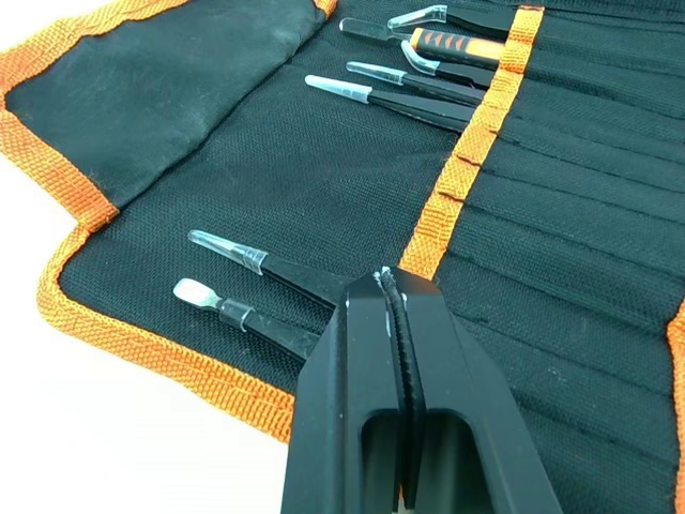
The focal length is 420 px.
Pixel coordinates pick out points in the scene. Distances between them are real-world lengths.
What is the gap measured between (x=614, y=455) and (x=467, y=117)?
0.350 ft

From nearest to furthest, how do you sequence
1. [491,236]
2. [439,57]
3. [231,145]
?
[491,236], [231,145], [439,57]

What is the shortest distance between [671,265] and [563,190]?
3.4cm

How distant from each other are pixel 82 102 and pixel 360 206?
10.0 cm

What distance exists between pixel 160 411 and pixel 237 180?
7.2 centimetres

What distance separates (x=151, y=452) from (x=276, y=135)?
0.339ft

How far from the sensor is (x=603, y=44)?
0.165 metres

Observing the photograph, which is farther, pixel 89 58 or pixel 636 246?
pixel 89 58

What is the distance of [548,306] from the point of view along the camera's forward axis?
0.353 feet

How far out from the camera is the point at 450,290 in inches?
4.31

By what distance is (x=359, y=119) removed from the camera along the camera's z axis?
149 mm

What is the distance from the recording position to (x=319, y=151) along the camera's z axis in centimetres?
14.2

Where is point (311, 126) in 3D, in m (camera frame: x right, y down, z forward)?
(-0.010, -0.045, 0.148)

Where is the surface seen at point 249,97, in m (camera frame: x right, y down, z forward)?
(-0.034, -0.059, 0.156)

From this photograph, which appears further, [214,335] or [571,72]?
[571,72]

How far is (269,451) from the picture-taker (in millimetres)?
92

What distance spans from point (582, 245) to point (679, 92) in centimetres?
9.1

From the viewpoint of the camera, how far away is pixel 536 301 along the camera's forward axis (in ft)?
0.355

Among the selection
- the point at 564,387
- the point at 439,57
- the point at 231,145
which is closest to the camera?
the point at 564,387

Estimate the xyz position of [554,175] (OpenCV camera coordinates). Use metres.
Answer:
(0.065, -0.024, 0.127)

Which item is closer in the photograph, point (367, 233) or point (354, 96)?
point (367, 233)

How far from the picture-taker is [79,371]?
0.335 ft

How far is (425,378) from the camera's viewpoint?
0.202 ft
